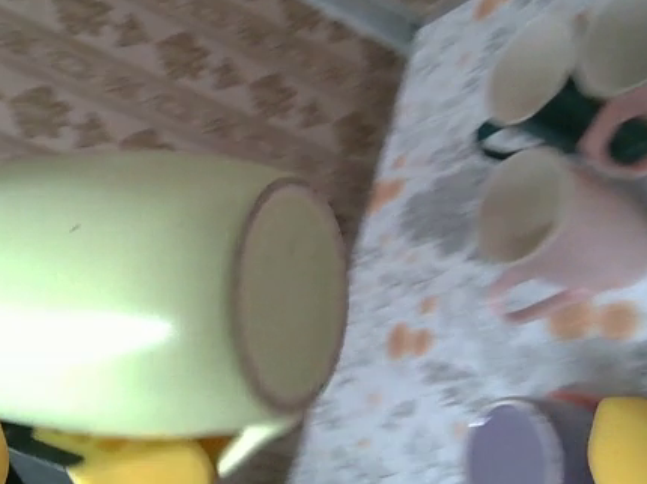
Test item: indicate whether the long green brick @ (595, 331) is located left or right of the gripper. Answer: Not visible.
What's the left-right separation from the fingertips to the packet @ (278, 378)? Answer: No packet in this image.
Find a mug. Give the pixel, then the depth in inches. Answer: (91, 290), 5.0 inches
